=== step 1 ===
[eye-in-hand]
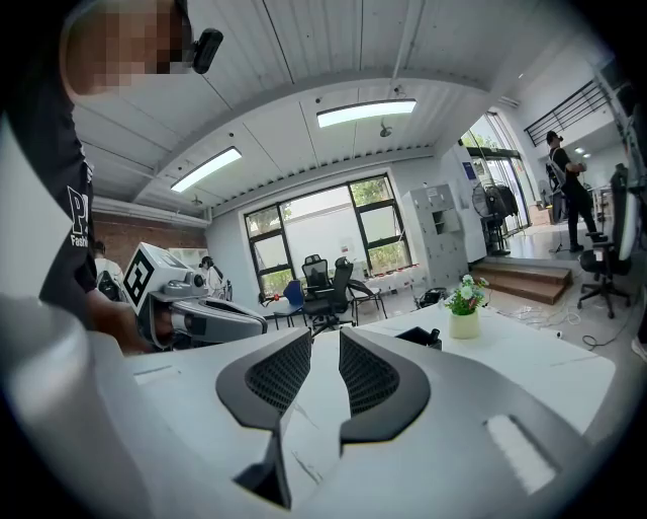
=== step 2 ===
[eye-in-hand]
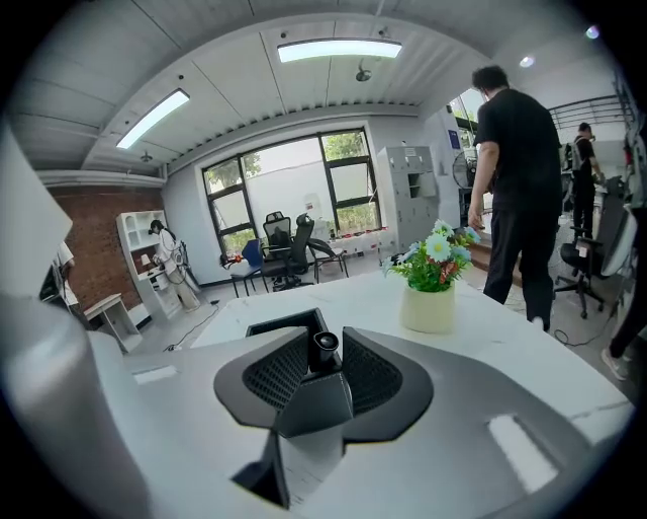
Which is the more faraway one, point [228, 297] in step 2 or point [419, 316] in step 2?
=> Point [228, 297] in step 2
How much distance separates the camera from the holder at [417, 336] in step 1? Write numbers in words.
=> Thirty-two centimetres
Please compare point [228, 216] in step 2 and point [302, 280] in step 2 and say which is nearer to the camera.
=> Point [302, 280] in step 2
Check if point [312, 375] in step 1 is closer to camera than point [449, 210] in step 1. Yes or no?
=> Yes
